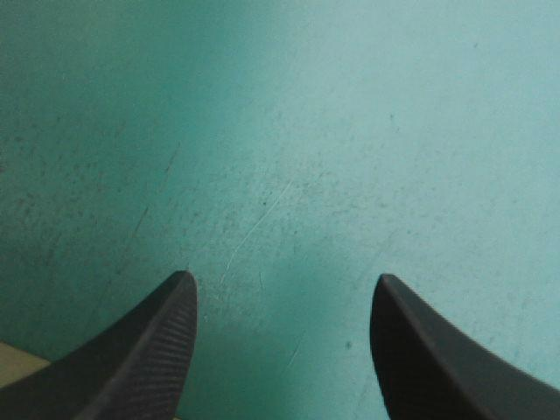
nearer item, the bare teal-green cover seen at 306,131 vs the surface at 103,383 = surface at 103,383
the surface at 136,284 to the bare teal-green cover seen at 306,131 dist (mm) = 168
depth at the surface at 367,282 (mm) = 307
Euclidean distance the surface at 295,355 to the surface at 526,394 (mm) = 250
shallower of the surface at 40,40 and the surface at 295,355 = surface at 295,355
